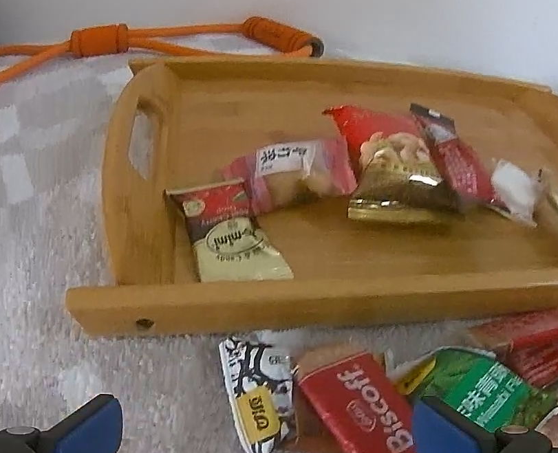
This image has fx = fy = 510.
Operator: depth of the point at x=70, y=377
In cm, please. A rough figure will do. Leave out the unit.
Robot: 20
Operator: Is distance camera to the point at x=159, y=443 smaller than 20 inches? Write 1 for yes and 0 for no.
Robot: 1
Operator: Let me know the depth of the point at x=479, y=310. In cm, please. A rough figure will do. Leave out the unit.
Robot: 23
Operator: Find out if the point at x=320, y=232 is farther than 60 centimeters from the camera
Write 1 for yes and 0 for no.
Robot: 0
